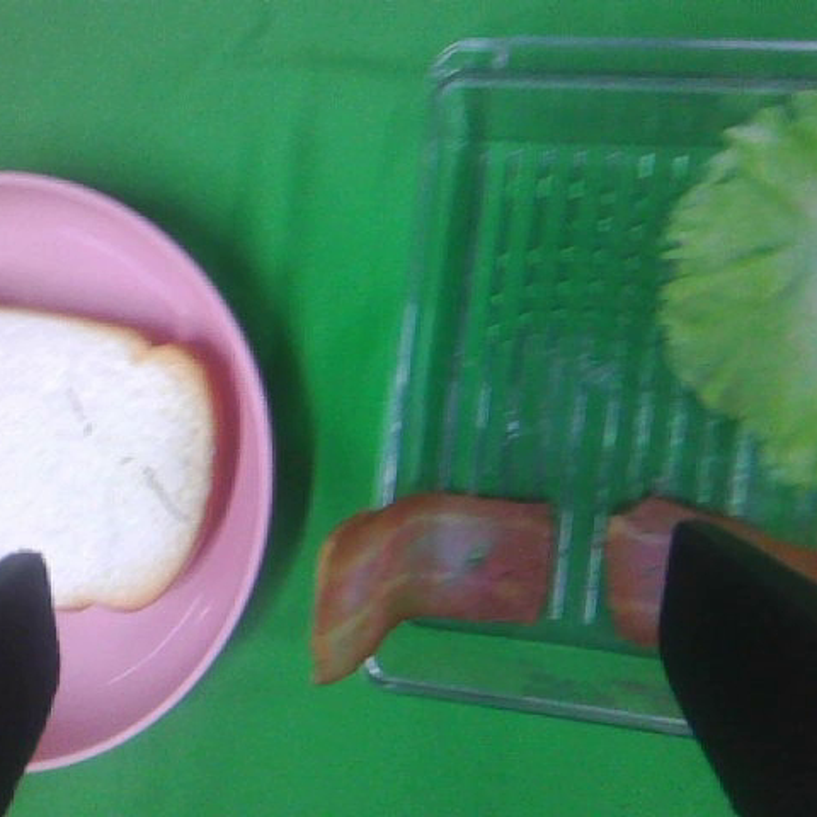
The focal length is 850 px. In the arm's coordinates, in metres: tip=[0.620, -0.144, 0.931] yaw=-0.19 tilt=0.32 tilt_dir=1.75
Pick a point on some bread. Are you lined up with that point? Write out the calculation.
Bread: pixel (53, 434)
Spot straight below the gripper: (391, 430)
Error right in the picture: about -0.118 m
Error up in the picture: about -0.001 m
Picture right, in the arm's axes = (cos(yaw), sin(yaw)) = (cos(-0.19), sin(-0.19)) = (0.982, -0.189)
Picture up, in the arm's axes = (-sin(yaw), cos(yaw)) = (0.189, 0.982)
Move = error right * picture right + error up * picture up = -0.118 * (0.982, -0.189) + (-0.001) * (0.189, 0.982) = (-0.116, 0.021) m
Target = tip + move = (0.620, -0.144) + (-0.116, 0.021) = (0.504, -0.123) m
Distance to move = sqrt((-0.116)^2 + 0.021^2) = 0.118 m
Lined up (within 0.02 m)? 0.118 >= 0.02, so no
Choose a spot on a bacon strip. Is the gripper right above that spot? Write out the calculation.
Bacon strip: pixel (434, 554)
Spot straight below the gripper: (391, 430)
Error right in the picture: about 0.016 m
Error up in the picture: about -0.042 m
Picture right, in the arm's axes = (cos(yaw), sin(yaw)) = (cos(-0.19), sin(-0.19)) = (0.982, -0.189)
Picture up, in the arm's axes = (-sin(yaw), cos(yaw)) = (0.189, 0.982)
Move = error right * picture right + error up * picture up = 0.016 * (0.982, -0.189) + (-0.042) * (0.189, 0.982) = (0.008, -0.044) m
Target = tip + move = (0.620, -0.144) + (0.008, -0.044) = (0.628, -0.188) m
Distance to move = sqrt(0.008^2 + (-0.044)^2) = 0.045 m
Lined up (within 0.02 m)? 0.045 >= 0.02, so no
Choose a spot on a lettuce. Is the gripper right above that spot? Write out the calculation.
Lettuce: pixel (775, 290)
Spot straight below the gripper: (391, 430)
Error right in the picture: about 0.118 m
Error up in the picture: about 0.050 m
Picture right, in the arm's axes = (cos(yaw), sin(yaw)) = (cos(-0.19), sin(-0.19)) = (0.982, -0.189)
Picture up, in the arm's axes = (-sin(yaw), cos(yaw)) = (0.189, 0.982)
Move = error right * picture right + error up * picture up = 0.118 * (0.982, -0.189) + 0.050 * (0.189, 0.982) = (0.125, 0.027) m
Target = tip + move = (0.620, -0.144) + (0.125, 0.027) = (0.745, -0.117) m
Distance to move = sqrt(0.125^2 + 0.027^2) = 0.128 m
Lined up (within 0.02 m)? 0.128 >= 0.02, so no
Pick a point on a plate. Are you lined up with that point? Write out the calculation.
Plate: pixel (19, 239)
Spot straight below the gripper: (391, 430)
Error right in the picture: about -0.140 m
Error up in the picture: about 0.069 m
Picture right, in the arm's axes = (cos(yaw), sin(yaw)) = (cos(-0.19), sin(-0.19)) = (0.982, -0.189)
Picture up, in the arm's axes = (-sin(yaw), cos(yaw)) = (0.189, 0.982)
Move = error right * picture right + error up * picture up = -0.140 * (0.982, -0.189) + 0.069 * (0.189, 0.982) = (-0.124, 0.094) m
Target = tip + move = (0.620, -0.144) + (-0.124, 0.094) = (0.496, -0.050) m
Distance to move = sqrt((-0.124)^2 + 0.094^2) = 0.156 m
Lined up (within 0.02 m)? 0.156 >= 0.02, so no
